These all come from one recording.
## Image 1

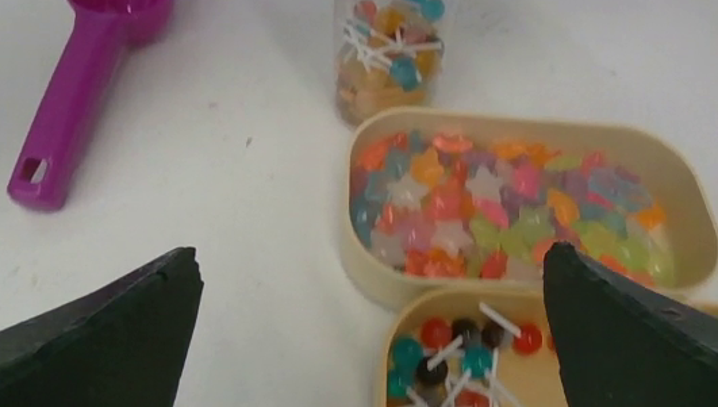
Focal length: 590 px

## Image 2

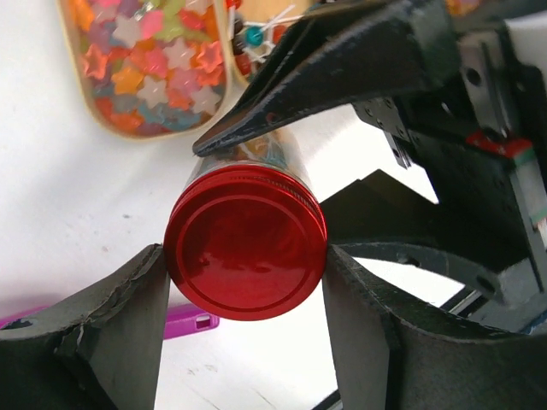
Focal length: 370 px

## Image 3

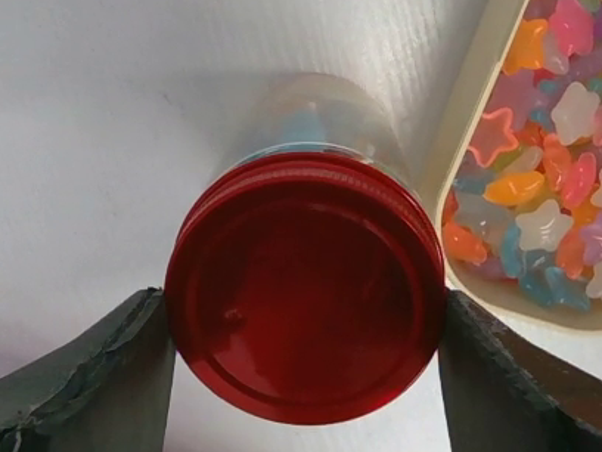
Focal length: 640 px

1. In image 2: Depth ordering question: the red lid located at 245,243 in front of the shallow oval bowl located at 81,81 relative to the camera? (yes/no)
yes
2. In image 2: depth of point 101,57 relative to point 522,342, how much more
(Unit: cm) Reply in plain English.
By about 20.0 centimetres.
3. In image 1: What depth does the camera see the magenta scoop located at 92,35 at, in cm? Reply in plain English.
The magenta scoop located at 92,35 sits about 32.0 centimetres away.
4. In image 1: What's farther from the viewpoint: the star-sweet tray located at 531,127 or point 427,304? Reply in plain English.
The star-sweet tray located at 531,127 is deeper.
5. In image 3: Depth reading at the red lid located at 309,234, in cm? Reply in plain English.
The depth is 13.4 centimetres.
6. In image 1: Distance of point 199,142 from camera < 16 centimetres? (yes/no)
no
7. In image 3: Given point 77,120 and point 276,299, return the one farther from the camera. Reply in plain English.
It would be point 77,120.
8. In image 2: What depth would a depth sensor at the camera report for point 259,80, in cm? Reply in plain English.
Roughly 16.1 centimetres from the viewpoint.
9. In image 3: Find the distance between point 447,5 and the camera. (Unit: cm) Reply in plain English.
I'd say 23.5 centimetres.
